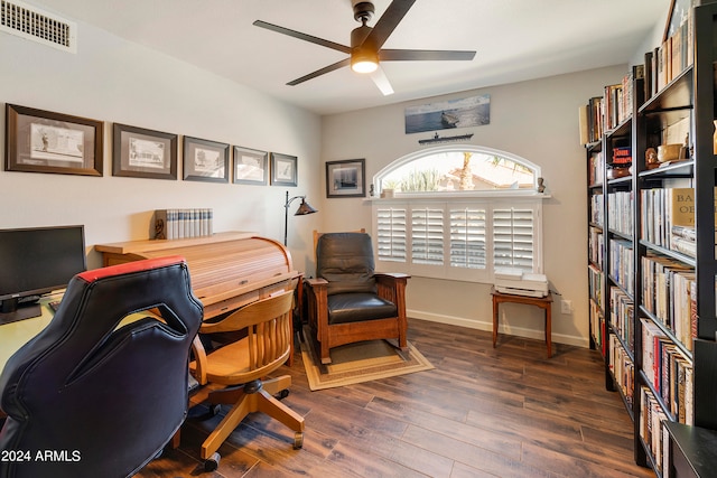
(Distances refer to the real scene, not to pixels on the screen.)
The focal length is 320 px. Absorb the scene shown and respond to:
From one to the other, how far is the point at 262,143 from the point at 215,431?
2659mm

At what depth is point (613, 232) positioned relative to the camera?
2.16m

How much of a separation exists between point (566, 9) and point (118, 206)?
323 centimetres

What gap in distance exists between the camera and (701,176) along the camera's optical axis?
1058 millimetres

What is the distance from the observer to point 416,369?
2598 mm

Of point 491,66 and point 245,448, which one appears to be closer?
point 245,448

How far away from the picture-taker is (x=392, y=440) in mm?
1810

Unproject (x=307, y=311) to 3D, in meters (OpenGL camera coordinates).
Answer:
(-0.53, -0.76, -3.32)

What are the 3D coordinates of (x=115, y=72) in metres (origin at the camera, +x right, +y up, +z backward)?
(-1.69, 1.16, -2.20)

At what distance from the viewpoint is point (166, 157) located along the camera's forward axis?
253cm

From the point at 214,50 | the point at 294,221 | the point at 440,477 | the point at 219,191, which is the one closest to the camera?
the point at 440,477

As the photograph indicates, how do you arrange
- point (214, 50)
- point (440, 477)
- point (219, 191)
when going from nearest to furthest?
1. point (440, 477)
2. point (214, 50)
3. point (219, 191)

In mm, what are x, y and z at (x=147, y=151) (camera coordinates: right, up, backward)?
(-1600, 662, -2402)

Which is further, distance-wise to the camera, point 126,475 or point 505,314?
point 505,314

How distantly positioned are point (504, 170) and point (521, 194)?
0.33 meters

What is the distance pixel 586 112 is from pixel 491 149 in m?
0.85

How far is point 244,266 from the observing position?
7.73 ft

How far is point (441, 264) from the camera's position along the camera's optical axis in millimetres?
3533

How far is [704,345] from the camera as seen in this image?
3.47 ft

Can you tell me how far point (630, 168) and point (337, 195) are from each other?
295 centimetres

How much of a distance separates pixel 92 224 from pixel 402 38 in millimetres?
2505

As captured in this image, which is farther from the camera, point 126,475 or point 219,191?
point 219,191

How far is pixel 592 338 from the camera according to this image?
2916 millimetres
